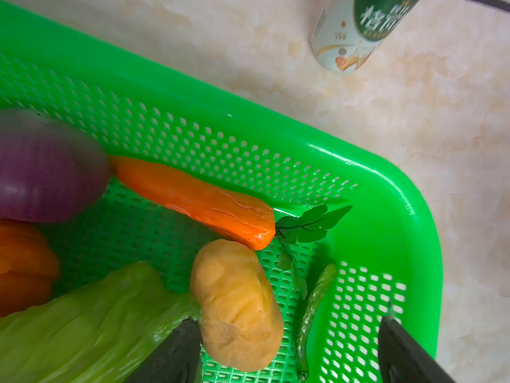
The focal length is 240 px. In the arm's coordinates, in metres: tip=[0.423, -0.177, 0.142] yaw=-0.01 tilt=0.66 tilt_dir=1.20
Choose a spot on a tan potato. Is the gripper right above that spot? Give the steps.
Tan potato: pixel (241, 326)
Going straight down, the gripper lands at: (257, 295)
Gap right in the picture ≈ -0.011 m
Gap up in the picture ≈ -0.018 m
Picture right, in the arm's axes = (cos(yaw), sin(yaw)) = (cos(-0.01), sin(-0.01)) = (1.000, -0.010)
Picture up, in the arm's axes = (-sin(yaw), cos(yaw)) = (0.010, 1.000)
Move = gap right × picture right + gap up × picture up = -0.011 × (1.000, -0.010) + (-0.018) × (0.010, 1.000) = (-0.011, -0.018) m
New position = tip + move = (0.423, -0.177) + (-0.011, -0.018) = (0.412, -0.195) m
Distance to move = √((-0.011)² + (-0.018)²) = 0.021 m
Lined up (within 0.02 m)? 0.021 ≥ 0.02, so no
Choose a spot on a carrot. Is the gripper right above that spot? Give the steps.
Carrot: pixel (234, 214)
Going straight down, the gripper lands at: (257, 295)
Gap right in the picture ≈ -0.016 m
Gap up in the picture ≈ 0.051 m
Picture right, in the arm's axes = (cos(yaw), sin(yaw)) = (cos(-0.01), sin(-0.01)) = (1.000, -0.010)
Picture up, in the arm's axes = (-sin(yaw), cos(yaw)) = (0.010, 1.000)
Move = gap right × picture right + gap up × picture up = -0.016 × (1.000, -0.010) + 0.051 × (0.010, 1.000) = (-0.015, 0.051) m
New position = tip + move = (0.423, -0.177) + (-0.015, 0.051) = (0.408, -0.126) m
Distance to move = √((-0.015)² + 0.051²) = 0.053 m
Lined up (within 0.02 m)? 0.053 ≥ 0.02, so no
